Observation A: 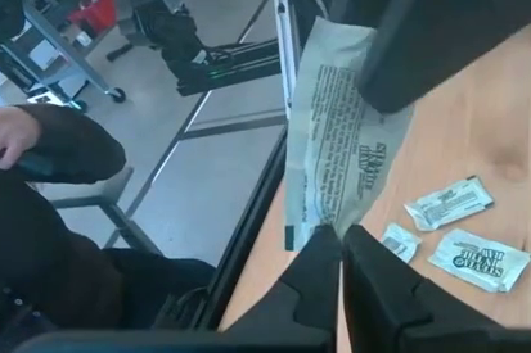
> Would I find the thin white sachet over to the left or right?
Right
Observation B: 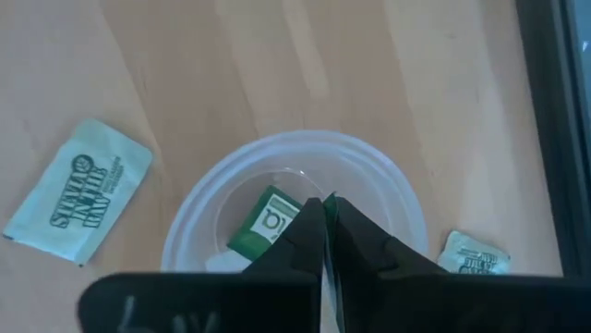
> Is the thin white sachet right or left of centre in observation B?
Left
